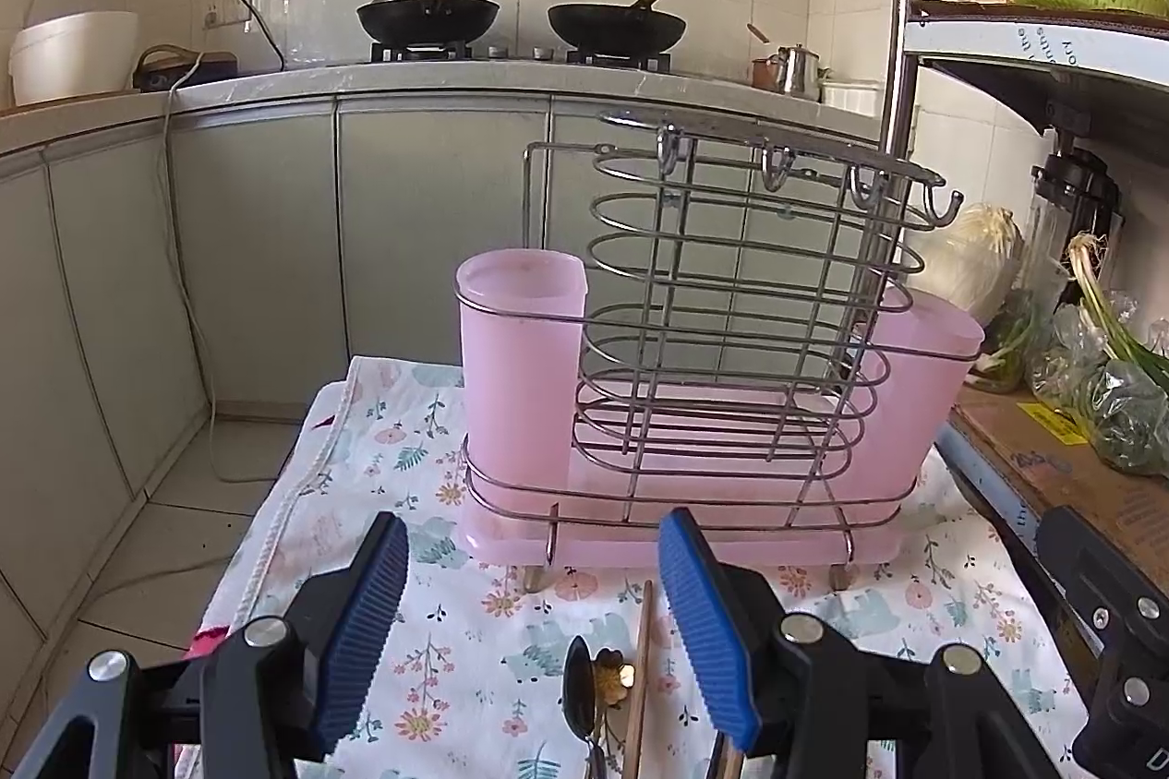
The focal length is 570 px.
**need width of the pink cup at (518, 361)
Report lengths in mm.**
52

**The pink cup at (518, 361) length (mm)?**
132

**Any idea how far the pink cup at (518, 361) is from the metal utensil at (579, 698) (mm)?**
154

